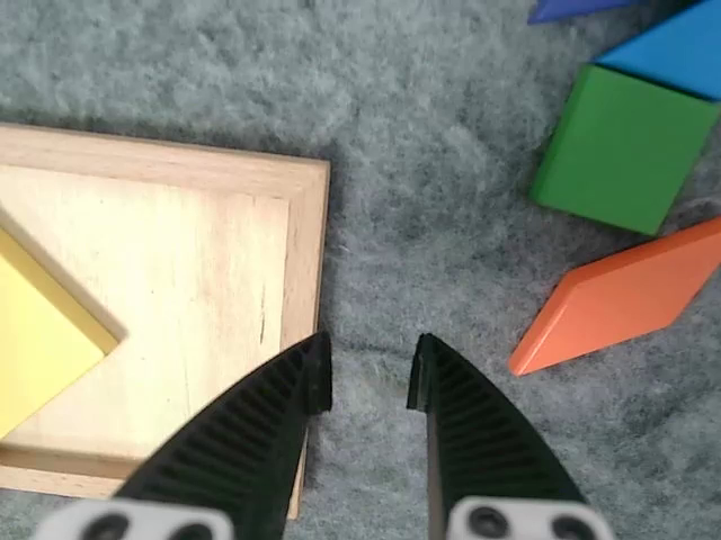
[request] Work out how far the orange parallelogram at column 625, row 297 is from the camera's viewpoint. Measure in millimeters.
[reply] 146 millimeters.
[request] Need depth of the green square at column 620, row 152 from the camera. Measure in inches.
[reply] 5.2 inches.
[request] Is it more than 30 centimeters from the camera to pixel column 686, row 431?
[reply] No.
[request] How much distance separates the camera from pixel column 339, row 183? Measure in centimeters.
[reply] 14.4 centimeters.
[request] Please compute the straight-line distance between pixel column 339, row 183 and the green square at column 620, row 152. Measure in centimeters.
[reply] 7.4 centimeters.
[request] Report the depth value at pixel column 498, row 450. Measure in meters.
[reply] 0.093 meters.
